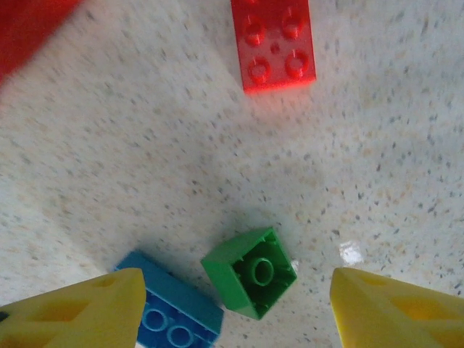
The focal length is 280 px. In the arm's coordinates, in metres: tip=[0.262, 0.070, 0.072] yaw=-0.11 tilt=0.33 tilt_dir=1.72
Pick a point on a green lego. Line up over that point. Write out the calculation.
Green lego: pixel (250, 272)
Spot straight below the gripper: (246, 223)
Offset right in the picture ~ 0.003 m
Offset up in the picture ~ -0.017 m
Picture right, in the arm's axes = (cos(yaw), sin(yaw)) = (cos(-0.11), sin(-0.11)) = (0.994, -0.110)
Picture up, in the arm's axes = (-sin(yaw), cos(yaw)) = (0.110, 0.994)
Move = offset right * picture right + offset up * picture up = 0.003 * (0.994, -0.110) + (-0.017) * (0.110, 0.994) = (0.001, -0.017) m
Target = tip + move = (0.262, 0.070) + (0.001, -0.017) = (0.263, 0.053) m
Distance to move = sqrt(0.001**2 + (-0.017)**2) = 0.017 m
Already lined up (within 0.02 m)? 0.017 < 0.02, so yes
